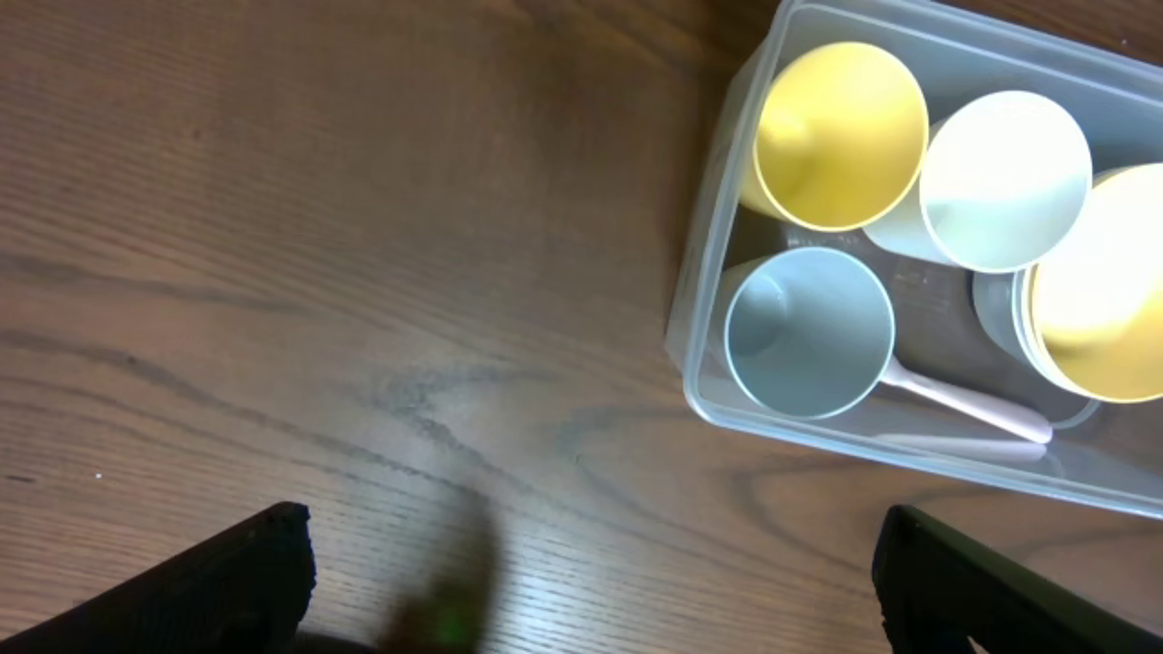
Q1. I'm about to grab the white cup seen at column 987, row 211. How wide is it (mm)?
A1. 71

Q2. Is the white cup seen at column 987, row 211 or the yellow bowl seen at column 1096, row 298 the nearer one?
A2. white cup

